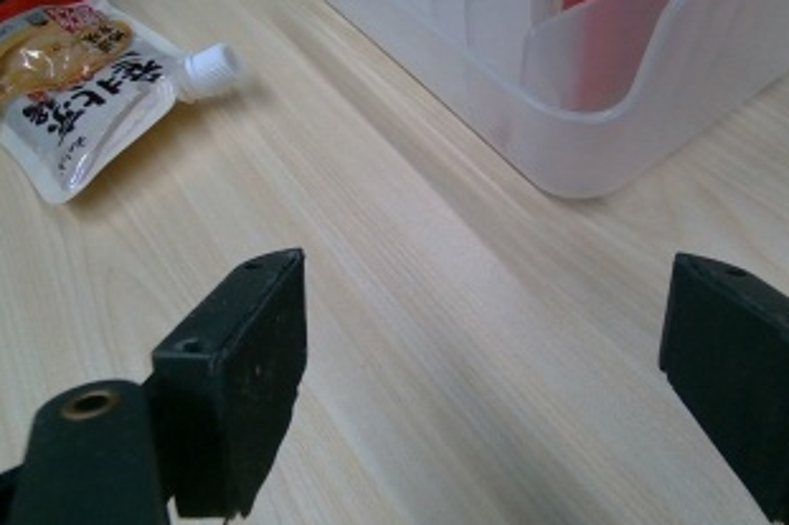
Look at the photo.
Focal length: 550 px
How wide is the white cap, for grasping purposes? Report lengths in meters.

0.03

